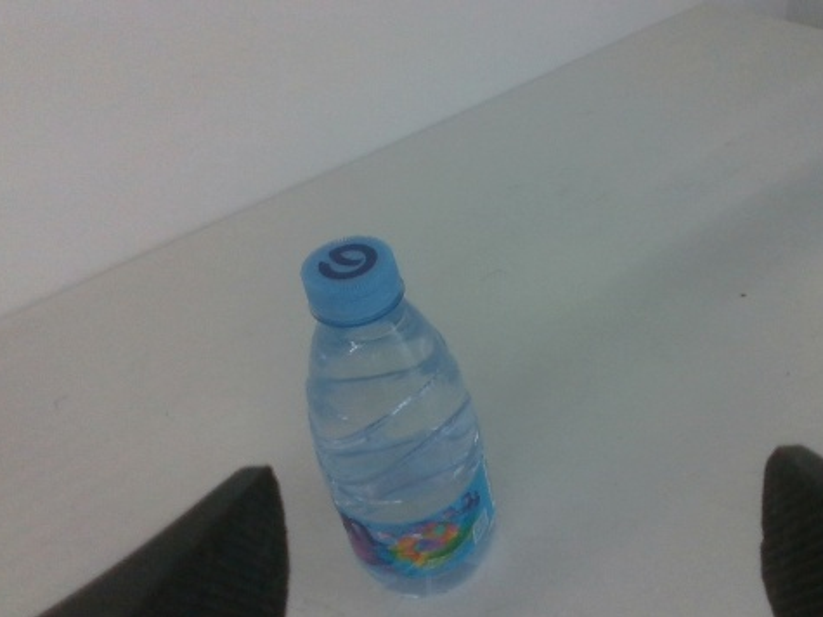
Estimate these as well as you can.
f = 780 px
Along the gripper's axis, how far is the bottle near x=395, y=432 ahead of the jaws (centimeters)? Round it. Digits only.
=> 14
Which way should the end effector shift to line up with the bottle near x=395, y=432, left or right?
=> left
